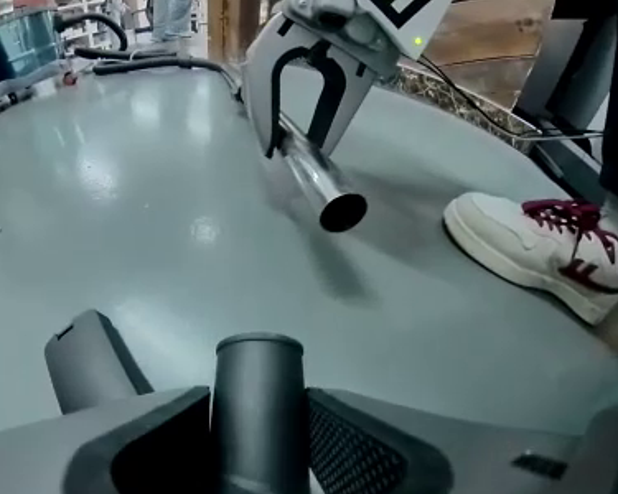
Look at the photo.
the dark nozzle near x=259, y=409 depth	83 millimetres
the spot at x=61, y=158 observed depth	257 millimetres
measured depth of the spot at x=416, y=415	64 millimetres
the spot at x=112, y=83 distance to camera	598 millimetres
